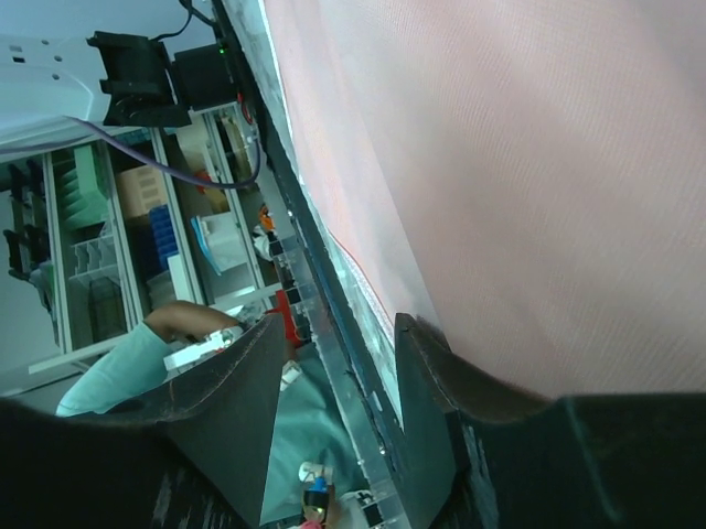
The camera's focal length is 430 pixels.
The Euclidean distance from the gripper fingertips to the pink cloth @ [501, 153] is 9.2 centimetres.
